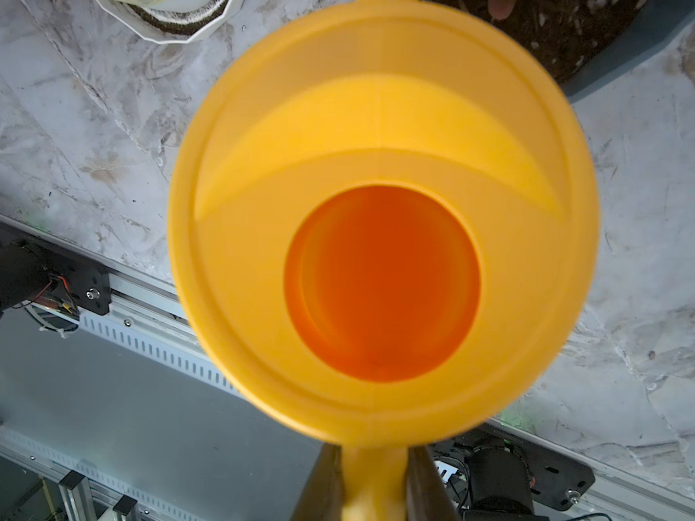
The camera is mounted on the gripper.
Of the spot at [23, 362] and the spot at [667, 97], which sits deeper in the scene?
spot at [23, 362]

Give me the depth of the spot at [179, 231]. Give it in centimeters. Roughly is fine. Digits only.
7

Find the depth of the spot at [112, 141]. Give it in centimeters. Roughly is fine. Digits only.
36

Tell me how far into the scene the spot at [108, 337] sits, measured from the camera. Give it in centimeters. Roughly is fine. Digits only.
48

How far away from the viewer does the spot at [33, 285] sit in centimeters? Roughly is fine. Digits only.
44

